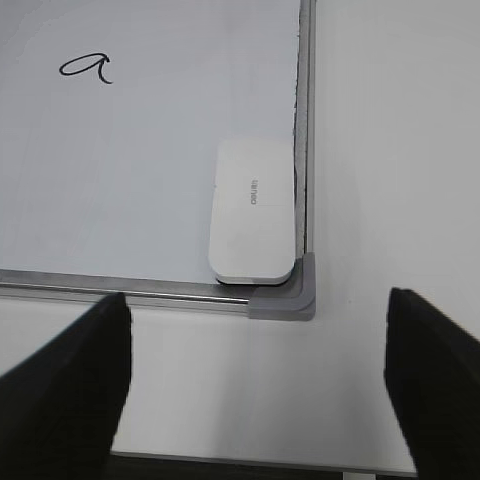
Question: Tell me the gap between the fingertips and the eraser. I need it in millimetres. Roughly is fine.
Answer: ~240 millimeters

